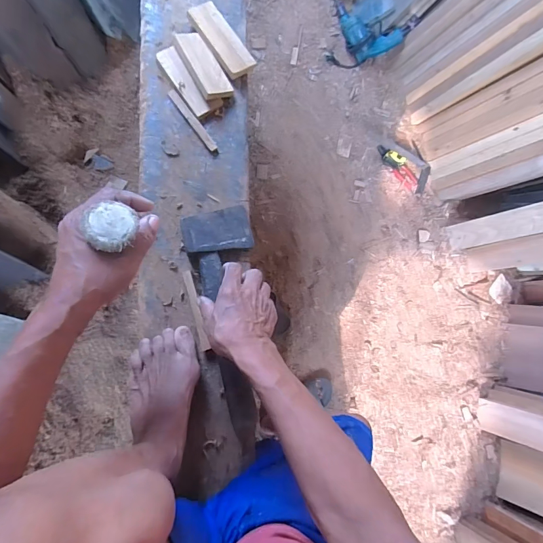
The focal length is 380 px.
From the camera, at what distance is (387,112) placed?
1.364 meters

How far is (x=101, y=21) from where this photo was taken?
1081 mm

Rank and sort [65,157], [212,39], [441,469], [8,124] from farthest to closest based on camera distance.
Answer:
[441,469] → [65,157] → [8,124] → [212,39]

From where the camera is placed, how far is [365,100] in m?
1.369

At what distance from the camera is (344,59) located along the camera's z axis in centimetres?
135.2

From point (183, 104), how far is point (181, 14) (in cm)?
17.5

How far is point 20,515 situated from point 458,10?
59.52 inches

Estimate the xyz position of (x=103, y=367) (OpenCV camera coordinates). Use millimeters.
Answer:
(-402, 230, 903)

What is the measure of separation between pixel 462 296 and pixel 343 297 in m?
0.432

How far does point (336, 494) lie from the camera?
36.3 centimetres

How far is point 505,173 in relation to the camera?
1151mm

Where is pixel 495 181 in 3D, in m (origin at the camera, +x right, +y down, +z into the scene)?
(0.704, -0.282, 1.184)

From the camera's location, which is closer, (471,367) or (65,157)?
(65,157)

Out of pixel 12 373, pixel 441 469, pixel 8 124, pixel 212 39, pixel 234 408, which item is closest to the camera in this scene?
pixel 12 373

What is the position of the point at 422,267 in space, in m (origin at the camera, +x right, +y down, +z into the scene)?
(0.525, -0.015, 1.313)

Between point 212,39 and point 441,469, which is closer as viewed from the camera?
point 212,39

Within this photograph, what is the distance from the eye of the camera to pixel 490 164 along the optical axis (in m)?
1.175

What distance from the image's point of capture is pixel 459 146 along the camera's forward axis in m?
1.256

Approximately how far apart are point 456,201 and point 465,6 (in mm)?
594

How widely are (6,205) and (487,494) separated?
1663mm

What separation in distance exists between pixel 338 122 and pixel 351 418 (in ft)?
3.345

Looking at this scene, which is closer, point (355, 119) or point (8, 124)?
point (8, 124)

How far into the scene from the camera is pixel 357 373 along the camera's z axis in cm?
126.0
